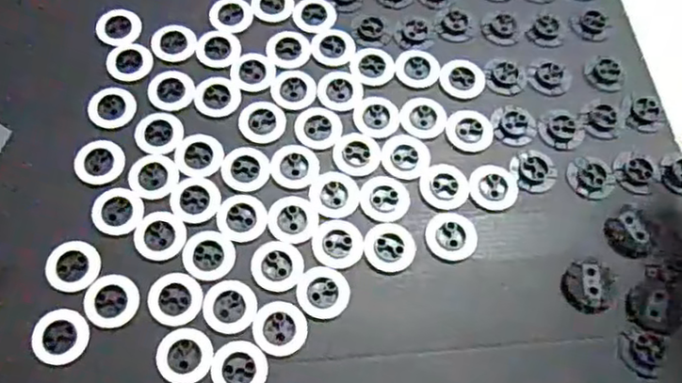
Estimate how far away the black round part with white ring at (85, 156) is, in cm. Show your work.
Edges: (73, 162), (125, 162)
True span ≈ 3.1 cm
Apparent span = 125 − 73 = 52 px
Focal length ≈ 640 px
Distance = focal length × true span / apparent span = 640 × 3.1 / 52 = 38.2 cm
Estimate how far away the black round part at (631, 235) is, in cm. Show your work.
Edges: (623, 206), (645, 256)
True span ≈ 3.2 cm
Apparent span = √((645 − 623)² + (256 − 206)²) = 55 px
Distance = focal length × true span / apparent span = 640 × 3.2 / 55 = 37.2 cm
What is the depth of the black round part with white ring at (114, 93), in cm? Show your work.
Edges: (86, 108), (136, 108)
True span ≈ 3.1 cm
Apparent span = 136 − 86 = 50 px
Distance = focal length × true span / apparent span = 640 × 3.1 / 50 = 39.7 cm
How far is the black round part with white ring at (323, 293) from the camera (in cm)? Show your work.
Edges: (295, 293), (350, 293)
True span ≈ 3.0 cm
Apparent span = 350 − 295 = 55 px
Distance = focal length × true span / apparent span = 640 × 3.0 / 55 = 34.9 cm
